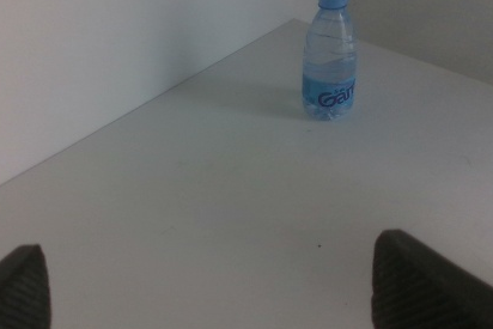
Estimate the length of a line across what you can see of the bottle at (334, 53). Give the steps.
Real size ≈ 6.0 cm
Endpoints: (304, 52), (356, 54)
Size in pixels = sqrt((356 - 304)^2 + (54 - 52)^2) = 52 px
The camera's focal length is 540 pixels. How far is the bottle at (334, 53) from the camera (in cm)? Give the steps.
Distance = focal length * real size / size in pixels = 540 * 6.0 / 52 = 62.3 cm
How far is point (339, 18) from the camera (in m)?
0.610
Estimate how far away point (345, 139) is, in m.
0.661
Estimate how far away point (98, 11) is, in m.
0.641
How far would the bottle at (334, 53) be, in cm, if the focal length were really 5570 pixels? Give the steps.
Distance = focal length * real size / size in pixels = 5570 * 6.0 / 52 = 642.7 cm
